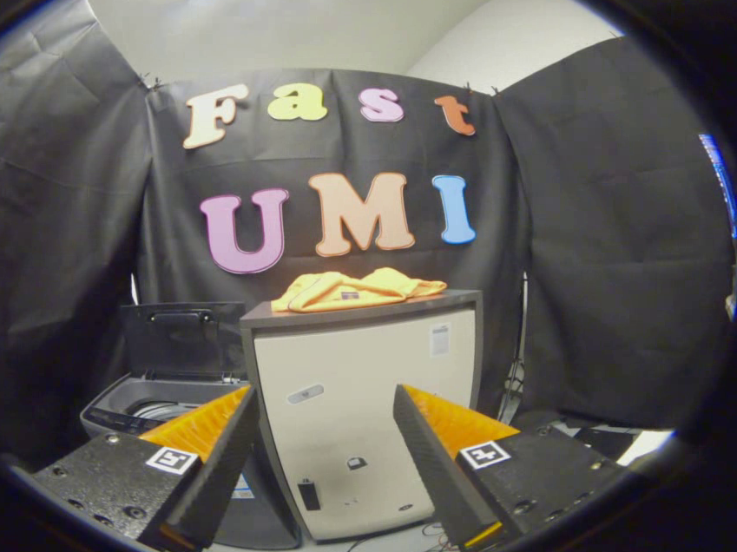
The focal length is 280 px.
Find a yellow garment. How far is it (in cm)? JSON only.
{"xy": [321, 291], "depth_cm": 41.8}
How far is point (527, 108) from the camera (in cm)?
79.6
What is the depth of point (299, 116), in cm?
89.1
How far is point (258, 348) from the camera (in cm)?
35.6
